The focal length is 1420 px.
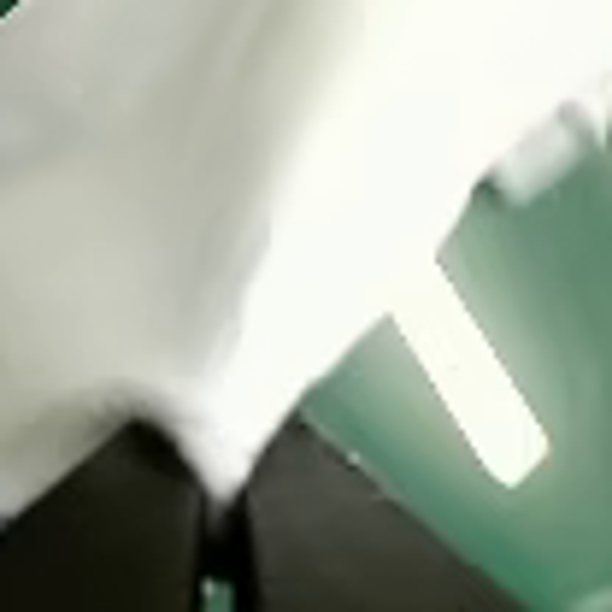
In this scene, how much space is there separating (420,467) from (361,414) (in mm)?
36

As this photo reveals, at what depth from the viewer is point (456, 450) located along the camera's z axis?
630 mm

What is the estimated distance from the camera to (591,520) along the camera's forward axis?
66.2 centimetres

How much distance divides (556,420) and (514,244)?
0.083 meters

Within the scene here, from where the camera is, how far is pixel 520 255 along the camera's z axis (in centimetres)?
66.8

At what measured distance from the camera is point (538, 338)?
667 millimetres

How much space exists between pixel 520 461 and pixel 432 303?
82mm

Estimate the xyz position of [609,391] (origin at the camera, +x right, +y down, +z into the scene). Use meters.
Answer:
(0.143, 0.040, 0.684)

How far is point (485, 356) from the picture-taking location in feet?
2.128

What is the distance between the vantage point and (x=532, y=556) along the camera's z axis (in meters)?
0.640

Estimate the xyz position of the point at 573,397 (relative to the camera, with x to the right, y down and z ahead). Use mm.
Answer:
(124, 42, 672)

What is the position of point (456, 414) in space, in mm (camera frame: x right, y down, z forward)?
(66, 48, 634)

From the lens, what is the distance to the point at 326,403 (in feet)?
1.969

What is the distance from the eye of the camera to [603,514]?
66.7 cm

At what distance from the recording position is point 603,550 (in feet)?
2.172
